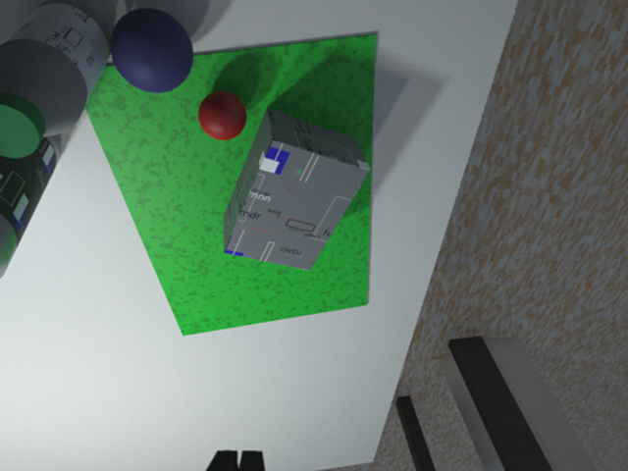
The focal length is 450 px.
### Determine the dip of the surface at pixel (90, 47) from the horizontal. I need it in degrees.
90°

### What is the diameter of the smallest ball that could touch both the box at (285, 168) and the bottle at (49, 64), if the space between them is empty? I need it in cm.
13 cm

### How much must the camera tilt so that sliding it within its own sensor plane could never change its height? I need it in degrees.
42°

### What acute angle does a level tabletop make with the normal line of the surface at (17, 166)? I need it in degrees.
0°

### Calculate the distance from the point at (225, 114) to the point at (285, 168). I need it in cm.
6 cm

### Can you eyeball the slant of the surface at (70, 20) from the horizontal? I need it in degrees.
90°

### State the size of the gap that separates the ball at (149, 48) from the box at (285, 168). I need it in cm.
7 cm

